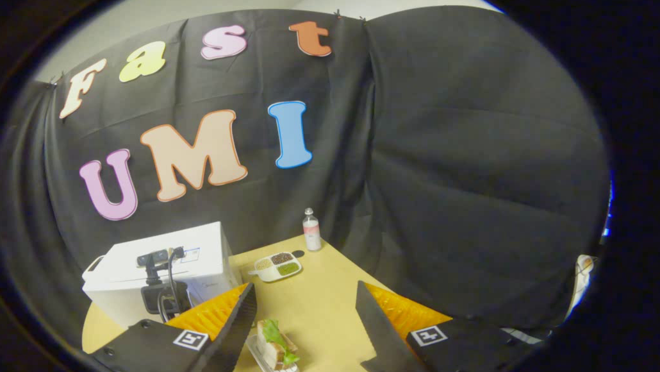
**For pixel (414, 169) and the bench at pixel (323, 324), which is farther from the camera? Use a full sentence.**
From the camera's viewpoint, the farther of pixel (414, 169) and the bench at pixel (323, 324) is pixel (414, 169).

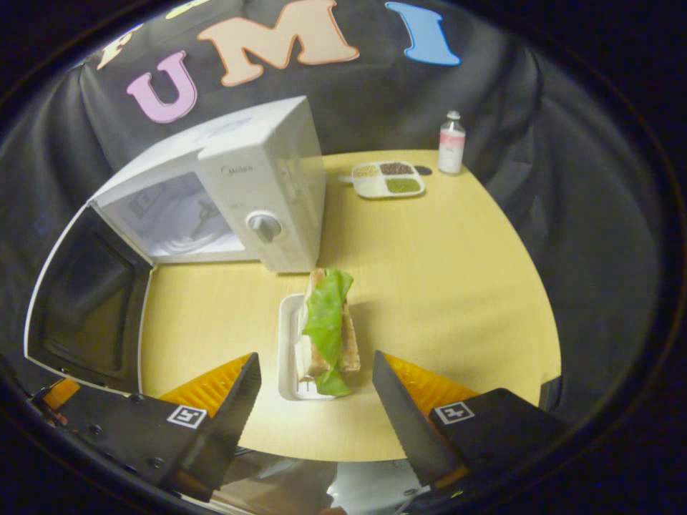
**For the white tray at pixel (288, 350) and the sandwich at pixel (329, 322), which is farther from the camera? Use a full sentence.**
From the camera's viewpoint, the farther of the white tray at pixel (288, 350) and the sandwich at pixel (329, 322) is the white tray.

